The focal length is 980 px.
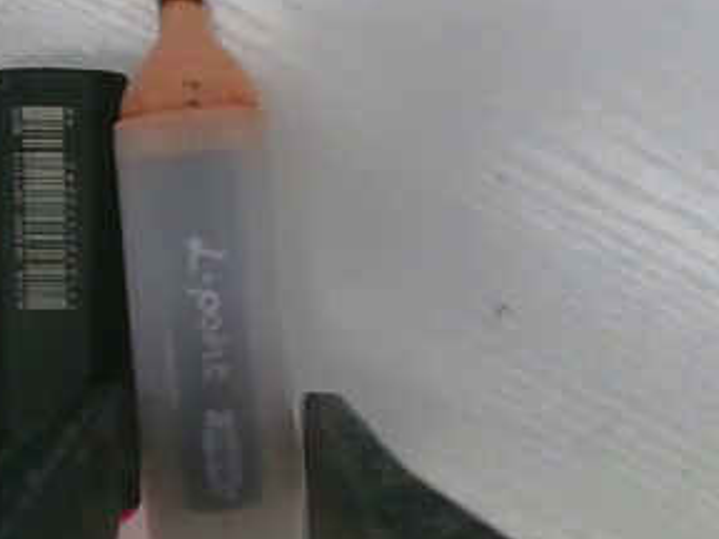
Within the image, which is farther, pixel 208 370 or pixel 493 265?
pixel 493 265

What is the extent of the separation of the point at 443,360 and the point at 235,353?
0.041 meters

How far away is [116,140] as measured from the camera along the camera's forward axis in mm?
149

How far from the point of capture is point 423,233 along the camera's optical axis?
16.8 cm

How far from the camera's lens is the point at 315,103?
163mm

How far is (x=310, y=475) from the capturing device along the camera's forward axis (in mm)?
139

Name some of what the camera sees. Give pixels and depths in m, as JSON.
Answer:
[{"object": "uncapped pastel orange marker", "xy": [195, 293], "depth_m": 0.145}]

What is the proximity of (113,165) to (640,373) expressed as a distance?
0.316ft

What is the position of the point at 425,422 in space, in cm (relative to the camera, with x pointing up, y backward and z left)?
(-2.7, -17.4, -1.1)

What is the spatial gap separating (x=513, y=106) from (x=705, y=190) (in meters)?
0.035

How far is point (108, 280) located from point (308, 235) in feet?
0.113

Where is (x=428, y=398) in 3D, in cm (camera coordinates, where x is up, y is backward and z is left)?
(-2.3, -17.3, -1.2)

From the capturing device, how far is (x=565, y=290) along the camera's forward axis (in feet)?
0.561

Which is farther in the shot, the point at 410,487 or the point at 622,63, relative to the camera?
the point at 622,63

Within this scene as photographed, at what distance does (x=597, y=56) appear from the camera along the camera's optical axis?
0.540 ft

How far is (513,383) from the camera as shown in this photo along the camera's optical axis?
173mm

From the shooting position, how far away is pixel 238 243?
0.481ft

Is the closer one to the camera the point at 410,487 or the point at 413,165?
the point at 410,487
